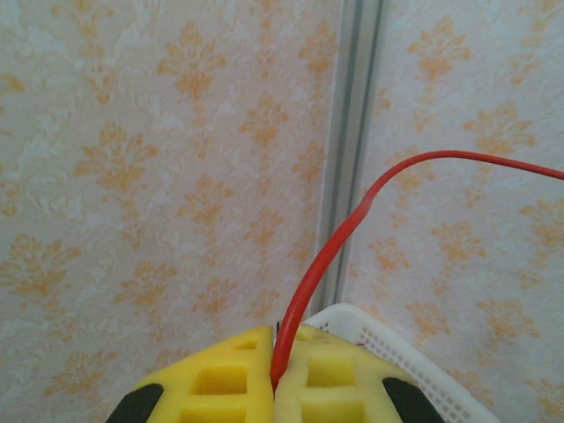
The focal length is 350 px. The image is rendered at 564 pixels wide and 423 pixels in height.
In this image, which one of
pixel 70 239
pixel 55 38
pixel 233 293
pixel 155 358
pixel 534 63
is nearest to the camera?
pixel 55 38

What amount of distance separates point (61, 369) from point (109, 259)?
106mm

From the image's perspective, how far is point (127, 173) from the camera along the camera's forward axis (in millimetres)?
259

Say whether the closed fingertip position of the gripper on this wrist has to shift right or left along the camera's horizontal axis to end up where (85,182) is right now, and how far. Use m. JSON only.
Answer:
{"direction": "left", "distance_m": 0.136}

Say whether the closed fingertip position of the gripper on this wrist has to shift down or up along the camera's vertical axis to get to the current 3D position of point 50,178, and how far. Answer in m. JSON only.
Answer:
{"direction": "up", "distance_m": 0.057}

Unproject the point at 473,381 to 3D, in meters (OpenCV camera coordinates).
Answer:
(0.240, 0.207, 0.421)

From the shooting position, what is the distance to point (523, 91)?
11.25 inches

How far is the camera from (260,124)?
0.330 meters

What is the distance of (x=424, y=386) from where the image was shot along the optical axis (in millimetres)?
446

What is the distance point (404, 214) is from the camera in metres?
0.413

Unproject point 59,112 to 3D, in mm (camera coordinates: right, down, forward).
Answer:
(-135, -62, 213)

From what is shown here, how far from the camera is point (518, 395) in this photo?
0.383m

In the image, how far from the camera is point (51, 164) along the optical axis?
222 millimetres

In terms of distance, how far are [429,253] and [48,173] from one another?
0.383m

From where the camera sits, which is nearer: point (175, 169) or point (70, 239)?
point (70, 239)

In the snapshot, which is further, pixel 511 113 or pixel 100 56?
pixel 511 113

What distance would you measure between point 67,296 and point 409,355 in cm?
41.2

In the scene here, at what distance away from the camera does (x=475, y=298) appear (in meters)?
0.383

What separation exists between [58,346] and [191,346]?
14.9 cm

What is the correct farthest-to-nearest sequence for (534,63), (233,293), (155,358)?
(233,293) > (155,358) > (534,63)

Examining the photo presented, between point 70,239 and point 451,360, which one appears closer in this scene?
point 70,239

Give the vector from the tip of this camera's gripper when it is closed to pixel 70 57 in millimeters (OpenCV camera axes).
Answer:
(-125, -127, 112)

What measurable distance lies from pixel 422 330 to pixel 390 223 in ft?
0.494

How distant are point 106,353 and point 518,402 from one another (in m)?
0.442

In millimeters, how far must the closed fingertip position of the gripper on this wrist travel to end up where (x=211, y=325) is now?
337

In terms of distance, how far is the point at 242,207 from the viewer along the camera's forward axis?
36.0cm

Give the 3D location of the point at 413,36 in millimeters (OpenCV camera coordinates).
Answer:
(132, -170, 333)
